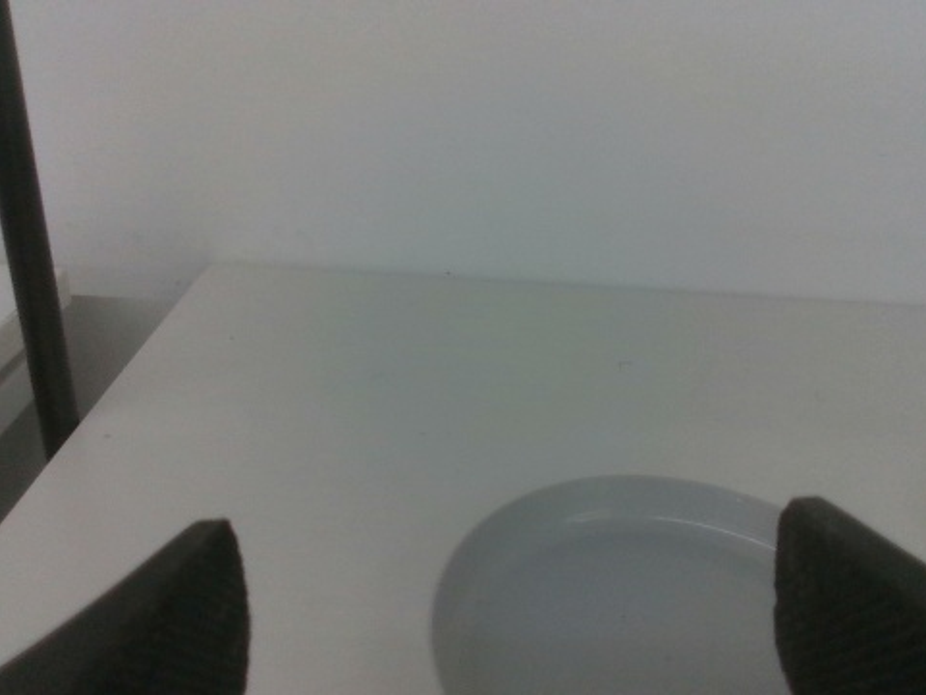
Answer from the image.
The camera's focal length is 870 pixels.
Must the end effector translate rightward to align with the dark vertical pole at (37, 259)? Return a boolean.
false
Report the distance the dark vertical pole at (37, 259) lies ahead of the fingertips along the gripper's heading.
291 mm
